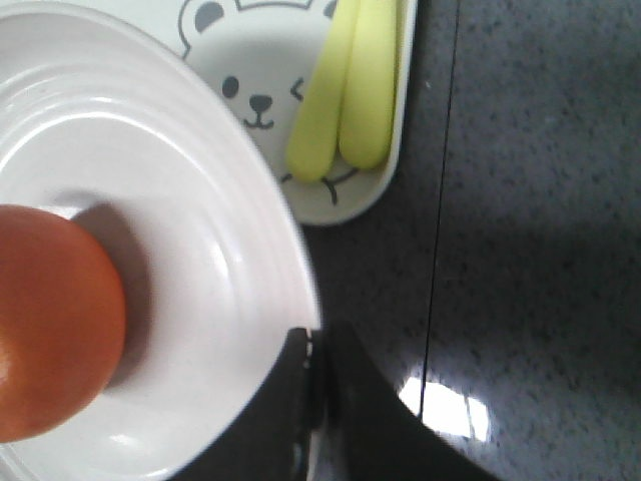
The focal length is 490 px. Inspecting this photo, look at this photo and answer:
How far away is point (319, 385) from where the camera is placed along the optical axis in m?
0.10

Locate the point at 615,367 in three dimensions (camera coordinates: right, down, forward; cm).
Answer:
(11.0, 5.1, 18.4)

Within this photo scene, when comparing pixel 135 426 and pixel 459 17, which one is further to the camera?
pixel 459 17

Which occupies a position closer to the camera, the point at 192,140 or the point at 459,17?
the point at 192,140

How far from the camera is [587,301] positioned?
0.19 meters

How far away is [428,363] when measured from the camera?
20.6cm

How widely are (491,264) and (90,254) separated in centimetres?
14.8

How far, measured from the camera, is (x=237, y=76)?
0.791 feet

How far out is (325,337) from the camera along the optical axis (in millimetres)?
106

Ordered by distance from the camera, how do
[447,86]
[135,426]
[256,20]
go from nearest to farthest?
[135,426] → [447,86] → [256,20]

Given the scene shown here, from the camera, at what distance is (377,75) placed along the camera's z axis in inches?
8.20

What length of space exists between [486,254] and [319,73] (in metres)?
0.11

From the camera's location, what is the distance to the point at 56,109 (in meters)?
0.15

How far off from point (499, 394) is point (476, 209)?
7.4 cm

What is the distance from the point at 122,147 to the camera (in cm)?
14.2

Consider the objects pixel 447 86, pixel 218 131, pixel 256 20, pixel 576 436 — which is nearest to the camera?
pixel 218 131

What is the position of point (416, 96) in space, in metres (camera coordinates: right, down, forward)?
(0.043, -0.058, 0.215)

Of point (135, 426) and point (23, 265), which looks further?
point (135, 426)

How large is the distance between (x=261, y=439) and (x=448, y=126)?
6.73 inches

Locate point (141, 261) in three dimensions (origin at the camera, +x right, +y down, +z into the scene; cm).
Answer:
(-5.3, 1.0, 15.0)

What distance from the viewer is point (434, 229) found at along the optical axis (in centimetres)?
20.9

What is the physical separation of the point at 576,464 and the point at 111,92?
0.670ft

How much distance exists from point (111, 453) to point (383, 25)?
0.19m
